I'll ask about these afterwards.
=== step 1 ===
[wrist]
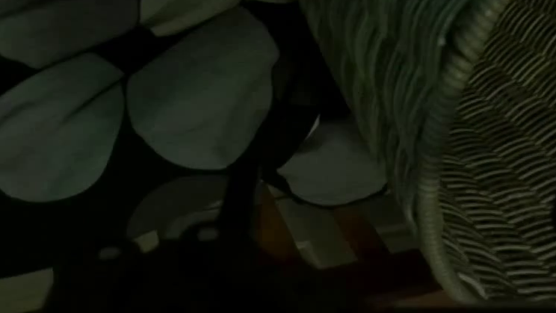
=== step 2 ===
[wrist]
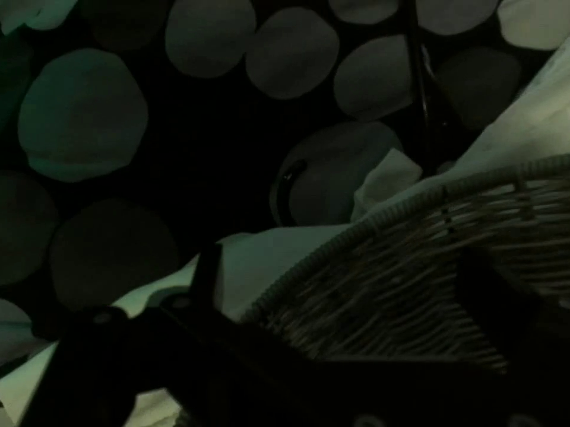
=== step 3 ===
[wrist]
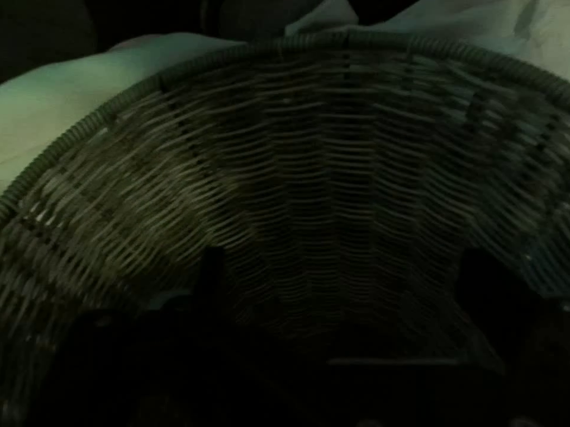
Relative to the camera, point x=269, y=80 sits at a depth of 0.209 meters.
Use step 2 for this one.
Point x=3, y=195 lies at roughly 0.276 meters from the camera.
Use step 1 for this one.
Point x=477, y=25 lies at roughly 0.157 meters from the camera.
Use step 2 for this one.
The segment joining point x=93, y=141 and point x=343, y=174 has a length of 0.154 meters.
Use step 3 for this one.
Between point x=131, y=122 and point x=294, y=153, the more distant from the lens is point x=294, y=153.
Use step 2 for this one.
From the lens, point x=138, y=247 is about 0.269 meters away.
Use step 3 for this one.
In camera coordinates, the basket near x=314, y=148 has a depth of 0.234 meters.
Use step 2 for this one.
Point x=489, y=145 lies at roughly 0.241 meters from the camera.
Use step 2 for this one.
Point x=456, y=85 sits 0.255 meters from the camera.
